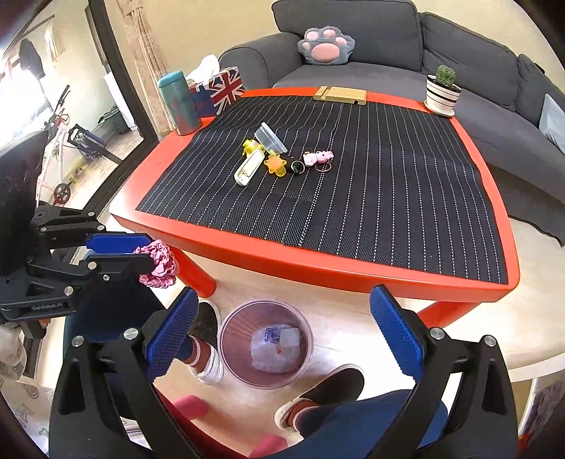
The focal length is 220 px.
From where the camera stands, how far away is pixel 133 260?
0.128 metres

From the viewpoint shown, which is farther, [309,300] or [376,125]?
[309,300]

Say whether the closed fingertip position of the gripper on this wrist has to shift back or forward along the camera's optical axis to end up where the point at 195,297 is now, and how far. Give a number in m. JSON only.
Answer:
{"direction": "back", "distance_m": 0.023}

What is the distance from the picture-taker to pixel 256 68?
647mm

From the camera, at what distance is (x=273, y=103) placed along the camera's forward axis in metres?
0.476

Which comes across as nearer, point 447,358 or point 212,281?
point 447,358

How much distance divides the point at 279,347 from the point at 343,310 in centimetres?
23.3

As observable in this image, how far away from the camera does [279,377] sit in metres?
0.472

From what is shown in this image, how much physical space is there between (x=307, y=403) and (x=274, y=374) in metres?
0.129

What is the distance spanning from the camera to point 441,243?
0.208 m

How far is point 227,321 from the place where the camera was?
0.457m

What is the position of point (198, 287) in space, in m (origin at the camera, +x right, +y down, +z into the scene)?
(-0.277, 0.193, 0.665)

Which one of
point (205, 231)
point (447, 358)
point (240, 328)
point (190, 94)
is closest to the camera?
point (447, 358)

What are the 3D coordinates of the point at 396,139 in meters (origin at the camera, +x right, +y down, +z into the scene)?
(0.207, -0.162, 0.332)

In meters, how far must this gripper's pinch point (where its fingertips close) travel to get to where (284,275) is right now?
0.121

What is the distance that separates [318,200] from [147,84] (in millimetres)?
1554

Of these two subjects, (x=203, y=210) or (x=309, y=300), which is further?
(x=309, y=300)

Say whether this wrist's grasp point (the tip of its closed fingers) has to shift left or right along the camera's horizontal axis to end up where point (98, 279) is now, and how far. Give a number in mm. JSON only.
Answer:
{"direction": "left", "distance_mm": 126}

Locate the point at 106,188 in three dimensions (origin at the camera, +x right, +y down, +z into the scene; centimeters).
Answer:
(-125.8, -28.7, 116.4)

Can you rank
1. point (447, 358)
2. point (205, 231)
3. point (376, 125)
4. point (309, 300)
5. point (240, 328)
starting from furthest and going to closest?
point (309, 300), point (240, 328), point (376, 125), point (205, 231), point (447, 358)

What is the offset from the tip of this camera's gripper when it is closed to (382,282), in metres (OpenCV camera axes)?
(0.103, 0.020, 0.076)

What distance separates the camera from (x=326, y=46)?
0.750 m

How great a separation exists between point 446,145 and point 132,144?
2339mm

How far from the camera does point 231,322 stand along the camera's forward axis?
1.549ft

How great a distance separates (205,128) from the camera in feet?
1.489

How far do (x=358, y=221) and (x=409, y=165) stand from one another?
0.487 ft

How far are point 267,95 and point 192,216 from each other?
44.0cm
